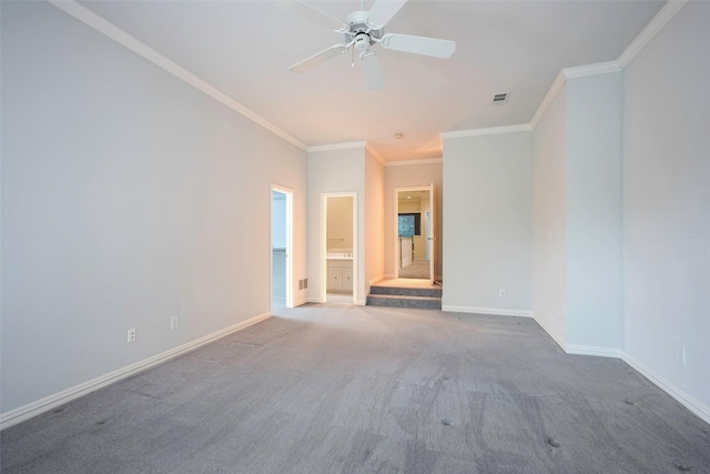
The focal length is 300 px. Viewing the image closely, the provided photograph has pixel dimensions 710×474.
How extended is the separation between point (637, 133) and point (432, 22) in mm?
2119

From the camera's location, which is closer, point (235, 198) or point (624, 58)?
point (624, 58)

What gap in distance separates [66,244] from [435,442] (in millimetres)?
2858

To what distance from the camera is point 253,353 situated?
123 inches

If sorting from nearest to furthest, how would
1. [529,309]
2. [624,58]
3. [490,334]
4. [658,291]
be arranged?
[658,291], [624,58], [490,334], [529,309]

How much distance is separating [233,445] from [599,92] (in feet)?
14.4

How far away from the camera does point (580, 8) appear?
2260 mm

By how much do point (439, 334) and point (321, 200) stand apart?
125 inches

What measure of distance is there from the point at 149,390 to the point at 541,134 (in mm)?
5248

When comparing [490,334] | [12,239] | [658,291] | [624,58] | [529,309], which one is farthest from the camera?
[529,309]

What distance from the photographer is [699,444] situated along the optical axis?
5.64 feet

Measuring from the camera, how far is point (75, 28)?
7.34ft

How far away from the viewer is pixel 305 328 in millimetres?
4043

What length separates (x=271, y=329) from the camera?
3.99m

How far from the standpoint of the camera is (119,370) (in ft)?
8.22

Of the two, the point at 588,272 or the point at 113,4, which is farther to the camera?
the point at 588,272

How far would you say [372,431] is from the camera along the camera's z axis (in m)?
1.85

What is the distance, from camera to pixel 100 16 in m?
2.32

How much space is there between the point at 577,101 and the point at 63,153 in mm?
4637

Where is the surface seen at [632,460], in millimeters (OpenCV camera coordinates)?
(1502, 1205, 1604)

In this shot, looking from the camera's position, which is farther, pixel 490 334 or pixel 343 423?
pixel 490 334

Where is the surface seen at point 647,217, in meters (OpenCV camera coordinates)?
(2.52, -0.17, 2.55)

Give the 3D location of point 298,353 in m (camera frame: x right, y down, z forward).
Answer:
(-0.59, 1.23, 3.14)
